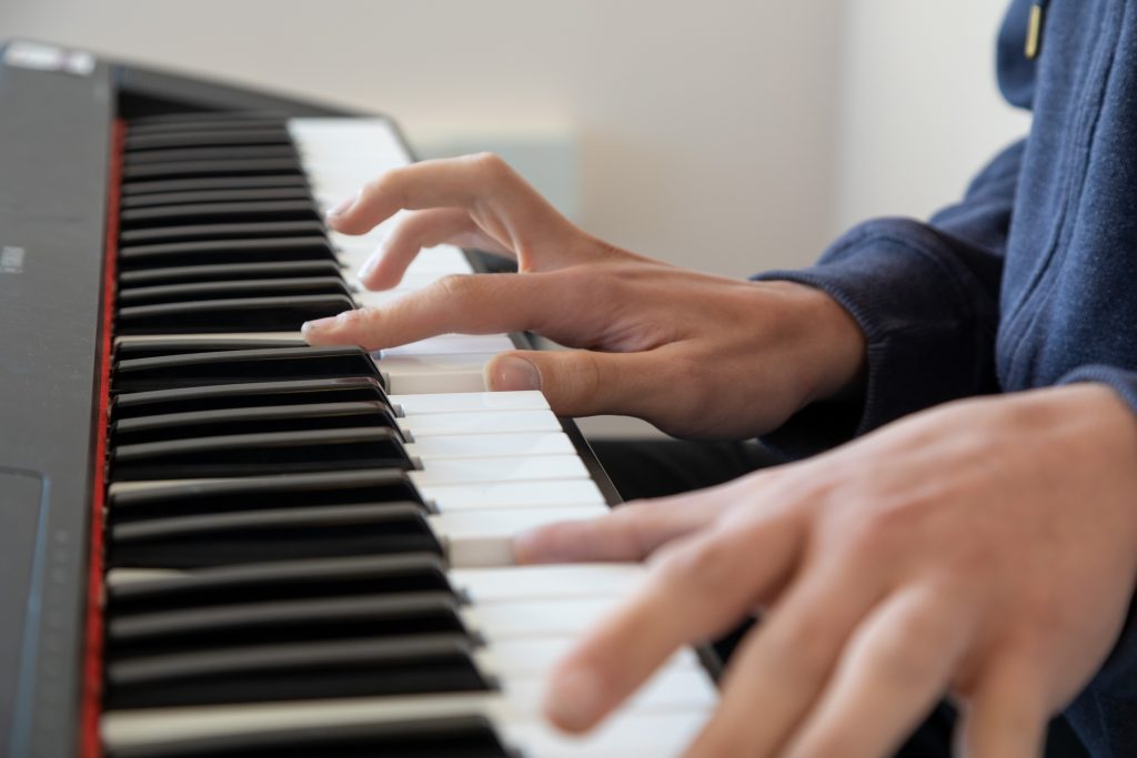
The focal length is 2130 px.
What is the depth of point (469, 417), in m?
0.66
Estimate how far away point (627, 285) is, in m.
0.75
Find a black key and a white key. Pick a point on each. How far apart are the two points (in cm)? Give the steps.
Black key: pixel (297, 671), depth ≈ 51.4 cm
White key: pixel (546, 582), depth ≈ 55.6 cm
Offset in the image plane ≈ 6.2 cm
Depth offset = 55.6 - 51.4 = 4.2 cm
Distance = √(offset in the image plane² + depth offset²) = √(6.2² + 4.2²) = 7.5 cm
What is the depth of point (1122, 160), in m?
0.74
